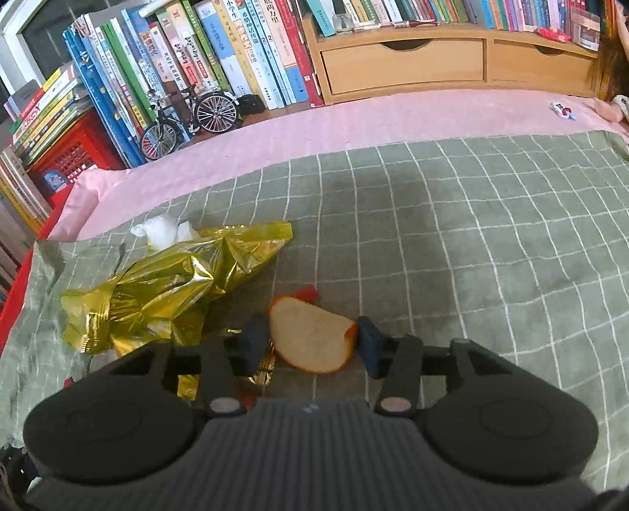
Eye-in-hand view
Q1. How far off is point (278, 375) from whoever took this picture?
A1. 16.1cm

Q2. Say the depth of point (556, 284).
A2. 14.1cm

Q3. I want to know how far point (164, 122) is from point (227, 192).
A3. 22.9cm

